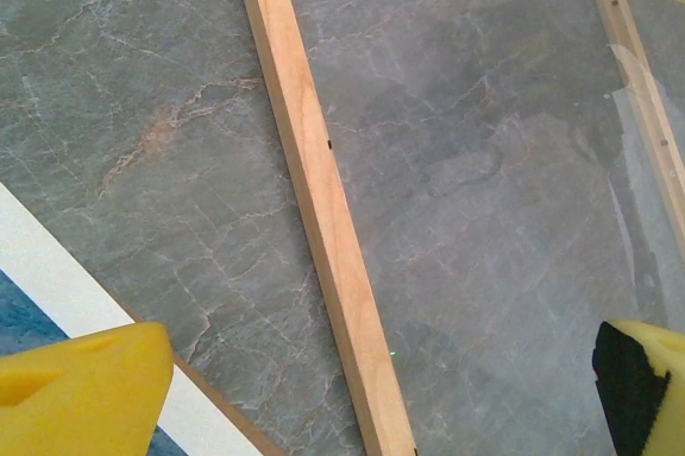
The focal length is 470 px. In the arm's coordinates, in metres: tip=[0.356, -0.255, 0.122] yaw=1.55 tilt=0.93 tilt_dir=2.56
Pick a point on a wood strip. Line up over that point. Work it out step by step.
Wood strip: at (363, 349)
Where the gripper would land: (223, 331)
Offset right in the image ≈ 0.054 m
Offset up in the image ≈ -0.008 m
Image right, in the arm's axes = (cos(yaw), sin(yaw)) = (cos(1.55), sin(1.55)) = (0.021, 1.000)
Image up, in the arm's axes = (-sin(yaw), cos(yaw)) = (-1.000, 0.021)
Move = offset right × image right + offset up × image up = 0.054 × (0.021, 1.000) + (-0.008) × (-1.000, 0.021) = (0.009, 0.054) m
New position = tip + move = (0.356, -0.255) + (0.009, 0.054) = (0.365, -0.201) m
Length of the move = √(0.009² + 0.054²) = 0.055 m
Lined up already (within 0.02 m)? 0.055 ≥ 0.02, so no
